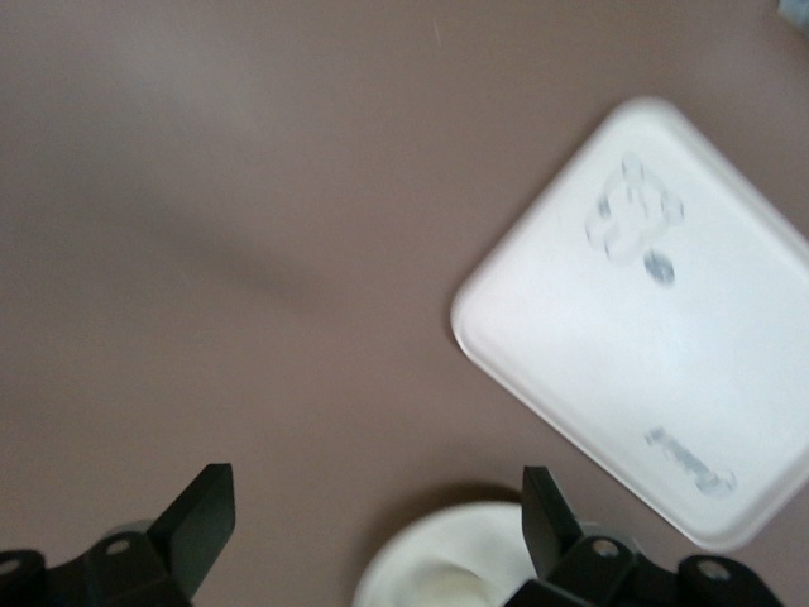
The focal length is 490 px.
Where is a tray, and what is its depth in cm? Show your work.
Pixel: (594, 342)
Edges: (579, 448), (781, 213)
Size in the image = √((781 - 579)² + (448 - 213)²) = 310 px
Actual size ≈ 22.9 cm
Distance from the camera = focal length × actual size / size in the image = 490 × 22.9 / 310 = 36.2 cm
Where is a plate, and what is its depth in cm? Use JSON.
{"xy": [443, 564], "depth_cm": 38.5}
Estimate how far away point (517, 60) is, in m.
0.332
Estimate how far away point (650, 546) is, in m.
0.397
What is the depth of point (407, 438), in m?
0.371
